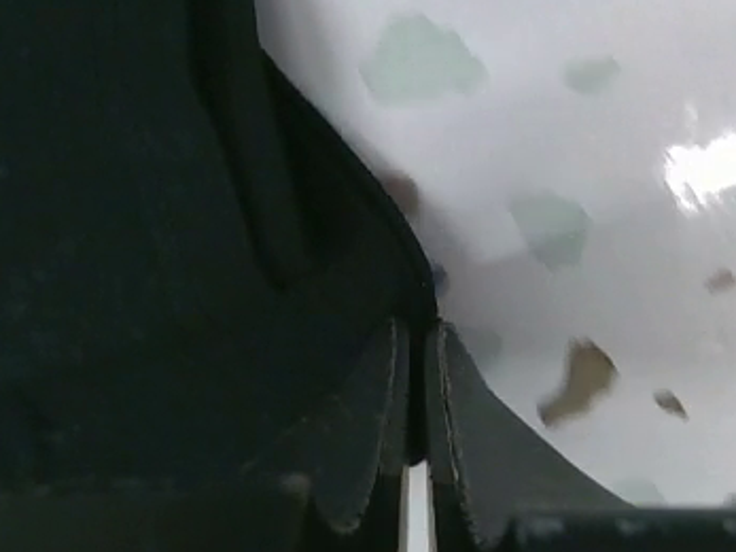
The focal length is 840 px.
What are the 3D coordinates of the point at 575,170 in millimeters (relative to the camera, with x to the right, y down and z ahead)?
(35, -17, 136)

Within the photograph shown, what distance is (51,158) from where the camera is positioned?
153 millimetres

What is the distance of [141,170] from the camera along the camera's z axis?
0.150m

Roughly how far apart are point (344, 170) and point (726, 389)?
7.8cm

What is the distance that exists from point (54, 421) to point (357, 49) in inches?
3.95

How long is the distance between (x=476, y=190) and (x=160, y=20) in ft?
0.197

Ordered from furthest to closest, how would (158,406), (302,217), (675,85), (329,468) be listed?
(158,406)
(302,217)
(675,85)
(329,468)

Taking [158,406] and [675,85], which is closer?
[675,85]

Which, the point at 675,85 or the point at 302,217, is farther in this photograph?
the point at 302,217

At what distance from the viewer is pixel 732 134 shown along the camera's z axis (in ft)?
0.421

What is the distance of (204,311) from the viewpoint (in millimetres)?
158

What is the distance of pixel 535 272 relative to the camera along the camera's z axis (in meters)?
0.145

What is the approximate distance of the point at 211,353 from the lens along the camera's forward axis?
16.3 cm

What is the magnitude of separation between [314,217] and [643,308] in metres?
0.060

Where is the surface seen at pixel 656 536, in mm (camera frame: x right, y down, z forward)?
(11, 10, 33)

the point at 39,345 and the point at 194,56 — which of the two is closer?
the point at 194,56

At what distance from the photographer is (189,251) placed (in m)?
0.154

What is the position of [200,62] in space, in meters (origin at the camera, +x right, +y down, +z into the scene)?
(-0.028, -0.036, 0.142)

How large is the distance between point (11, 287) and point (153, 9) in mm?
62

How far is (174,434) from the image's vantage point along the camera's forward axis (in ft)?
0.570

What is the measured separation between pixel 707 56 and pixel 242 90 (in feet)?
0.248

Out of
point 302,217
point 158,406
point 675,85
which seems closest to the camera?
point 675,85

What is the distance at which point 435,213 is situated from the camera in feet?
0.475
